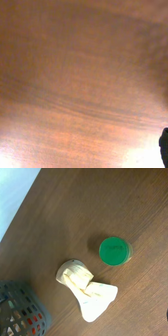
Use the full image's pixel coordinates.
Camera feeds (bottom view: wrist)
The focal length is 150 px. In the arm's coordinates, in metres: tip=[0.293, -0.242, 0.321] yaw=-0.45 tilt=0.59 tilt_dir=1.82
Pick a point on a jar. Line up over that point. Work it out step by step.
Jar: pixel (115, 251)
Going straight down, the gripper lands at: (141, 266)
Offset right in the image ≈ -0.050 m
Offset up in the image ≈ 0.039 m
Image right, in the arm's axes = (cos(yaw), sin(yaw)) = (cos(-0.45), sin(-0.45)) = (0.900, -0.435)
Image up, in the arm's axes = (-sin(yaw), cos(yaw)) = (0.435, 0.900)
Move = offset right * image right + offset up * image up = -0.050 * (0.900, -0.435) + 0.039 * (0.435, 0.900) = (-0.028, 0.057) m
Target = tip + move = (0.293, -0.242) + (-0.028, 0.057) = (0.265, -0.185) m
Distance to move = sqrt((-0.028)^2 + 0.057^2) = 0.064 m
Already lined up (within 0.02 m)? 0.064 >= 0.02, so no
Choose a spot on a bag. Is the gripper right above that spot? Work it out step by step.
Bag: pixel (88, 293)
Going straight down, the gripper lands at: (141, 266)
Offset right in the image ≈ -0.128 m
Offset up in the image ≈ -0.072 m
Image right, in the arm's axes = (cos(yaw), sin(yaw)) = (cos(-0.45), sin(-0.45)) = (0.900, -0.435)
Image up, in the arm's axes = (-sin(yaw), cos(yaw)) = (0.435, 0.900)
Move = offset right * image right + offset up * image up = -0.128 * (0.900, -0.435) + (-0.072) * (0.435, 0.900) = (-0.147, -0.009) m
Target = tip + move = (0.293, -0.242) + (-0.147, -0.009) = (0.146, -0.251) m
Distance to move = sqrt((-0.147)^2 + (-0.009)^2) = 0.147 m
Lined up (within 0.02 m)? 0.147 >= 0.02, so no
